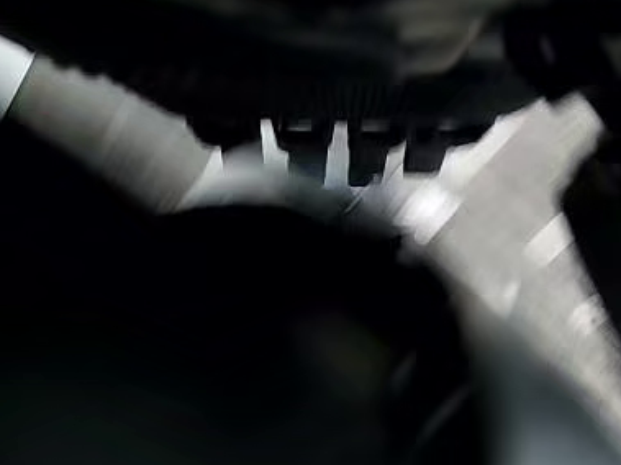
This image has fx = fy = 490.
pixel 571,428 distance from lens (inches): 3.8
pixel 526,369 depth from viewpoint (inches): 4.2
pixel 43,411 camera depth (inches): 3.5
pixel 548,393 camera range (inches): 4.1
